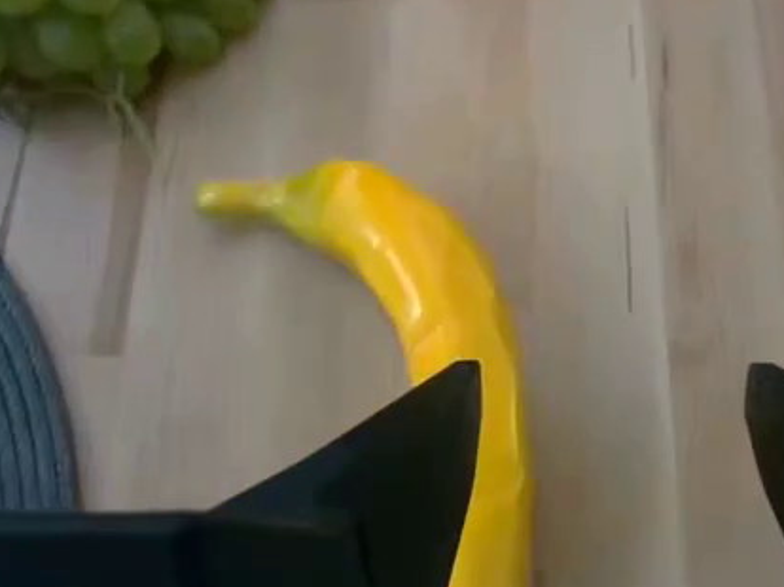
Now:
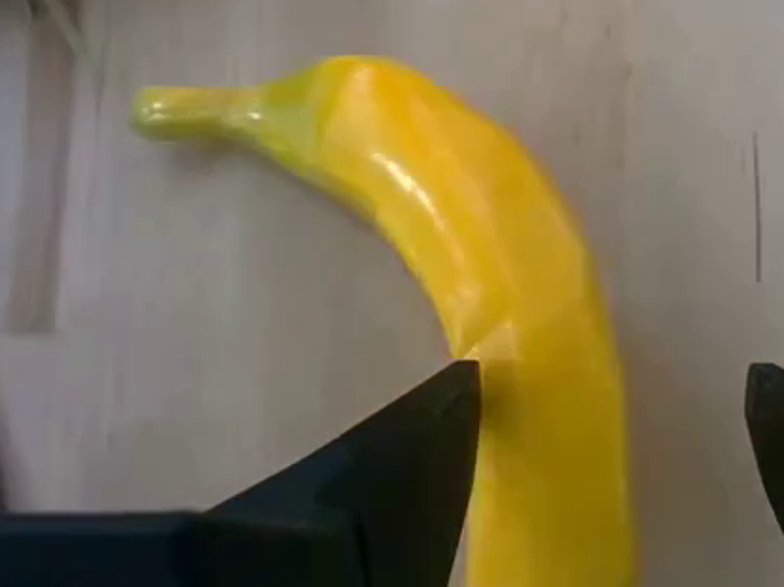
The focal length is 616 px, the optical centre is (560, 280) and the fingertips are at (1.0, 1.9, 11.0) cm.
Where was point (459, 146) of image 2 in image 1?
[418, 222]
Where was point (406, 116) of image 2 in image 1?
[380, 201]
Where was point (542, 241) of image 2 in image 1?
[468, 280]
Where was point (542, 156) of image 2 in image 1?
[476, 225]
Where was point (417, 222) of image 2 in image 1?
[387, 274]
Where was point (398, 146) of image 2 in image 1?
[375, 222]
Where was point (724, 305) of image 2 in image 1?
[605, 331]
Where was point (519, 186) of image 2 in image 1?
[456, 249]
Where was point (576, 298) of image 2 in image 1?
[490, 320]
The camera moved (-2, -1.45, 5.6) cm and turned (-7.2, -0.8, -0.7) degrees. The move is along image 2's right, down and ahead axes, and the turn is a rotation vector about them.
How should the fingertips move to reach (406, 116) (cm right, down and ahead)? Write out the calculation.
Match in image 1: (380, 201)
Lens distortion: small
With the camera's turn undone = (380, 201) rotated by (7.2, 0.8, 0.7) degrees = (386, 119)
Shift in x = 386 − 406 = -20 px
Pixels from centre = 386 − 560 = -174 px
Depth = (focal length × move right − pixels from centre × move ahead) ÷ shift = (616 × (-2) − (-174) × 5.6) ÷ (-20) = (-1232 − (-974.4)) ÷ (-20) = -257.6 ÷ (-20) = 12.9 cm
Right of the camera = (x − centre x) × depth ÷ focal length = (406 − 560) × 12.9 ÷ 616 = -3.2 cm
Down from the camera = (y − centre y) × depth ÷ focal length = (116 − 280) × 12.9 ÷ 616 = -3.4 cm
From the fingertips = (right, down, depth) − fingertips = (-3.2, -3.4, 12.9) − (1.0, 1.9, 11.0) = (-4.2, -5.3, 1.9) cm
Between the fingers? no
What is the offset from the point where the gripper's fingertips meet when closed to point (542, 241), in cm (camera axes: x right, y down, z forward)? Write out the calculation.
Match in image 1: (468, 280)
Lens distortion: small
With the camera's turn undone = (468, 280) rotated by (7.2, 0.8, 0.7) degrees = (477, 201)
Shift in x = 477 − 542 = -65 px
Pixels from centre = 477 − 560 = -83 px
Depth = (focal length × move right − pixels from centre × move ahead) ÷ shift = (616 × (-2) − (-83) × 5.6) ÷ (-65) = (-1232 − (-464.8)) ÷ (-65) = -767.2 ÷ (-65) = 11.8 cm
Right of the camera = (x − centre x) × depth ÷ focal length = (542 − 560) × 11.8 ÷ 616 = -0.3 cm
Down from the camera = (y − centre y) × depth ÷ focal length = (241 − 280) × 11.8 ÷ 616 = -0.7 cm
From the fingertips = (right, down, depth) − fingertips = (-0.3, -0.7, 11.8) − (1.0, 1.9, 11.0) = (-1.3, -2.6, 0.8) cm
Between the fingers? no
